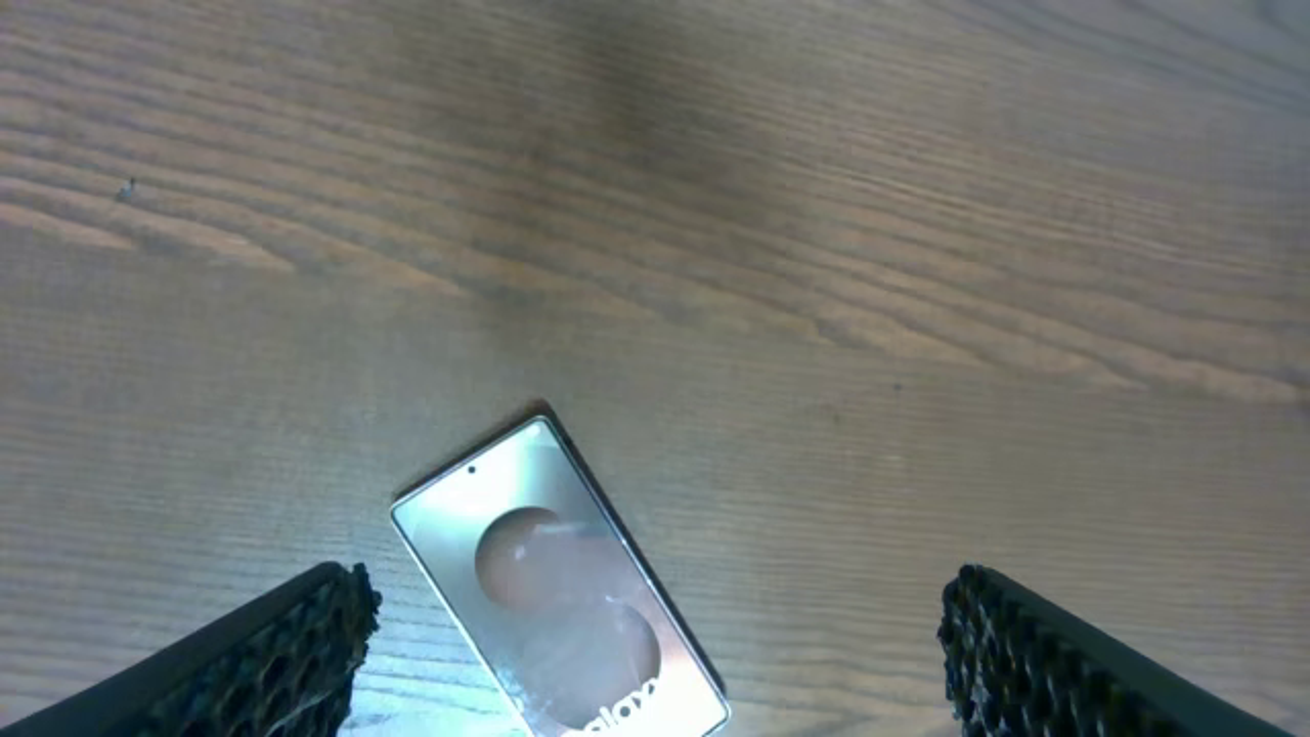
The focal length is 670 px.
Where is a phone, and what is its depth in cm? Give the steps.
Position in the image: (512, 531)
Opposite edges: (482, 659), (642, 559)
Size in pixels = √((642 − 482)² + (659 − 559)²) = 189 px
Actual size ≈ 8.0 cm
Distance from the camera = focal length × actual size / size in pixels = 670 × 8.0 / 189 = 28.4 cm
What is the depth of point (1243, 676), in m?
0.375
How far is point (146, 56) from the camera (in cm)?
27.5
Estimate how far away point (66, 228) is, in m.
0.264
